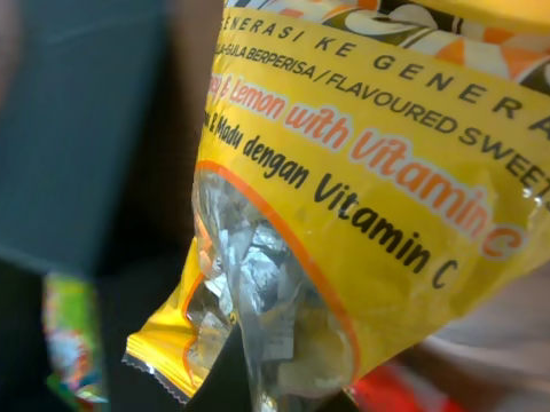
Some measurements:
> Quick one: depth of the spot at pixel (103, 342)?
220 mm
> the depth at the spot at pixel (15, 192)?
292 mm
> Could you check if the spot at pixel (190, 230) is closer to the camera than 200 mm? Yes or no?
No
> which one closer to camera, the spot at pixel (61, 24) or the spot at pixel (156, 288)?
The spot at pixel (156, 288)
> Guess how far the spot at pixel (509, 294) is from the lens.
181 mm
